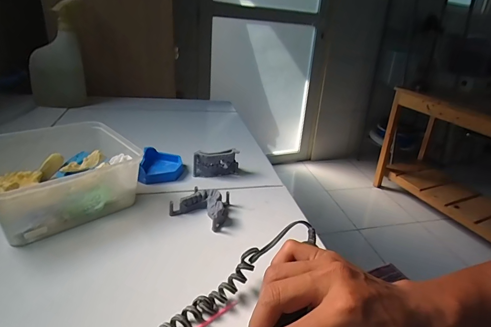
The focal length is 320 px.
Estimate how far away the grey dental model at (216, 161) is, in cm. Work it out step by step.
Edge pixels: (193, 165), (237, 162)
Actual size ≈ 7.3 cm
Apparent size = sqrt((237 - 193)^2 + (165 - 162)^2) = 44 px
Depth = focal length * actual size / apparent size = 320 * 7.3 / 44 = 53.1 cm
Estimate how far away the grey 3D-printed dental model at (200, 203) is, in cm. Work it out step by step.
Edge pixels: (169, 202), (228, 214)
Actual size ≈ 7.8 cm
Apparent size = sqrt((228 - 169)^2 + (214 - 202)^2) = 60 px
Depth = focal length * actual size / apparent size = 320 * 7.8 / 60 = 41.6 cm
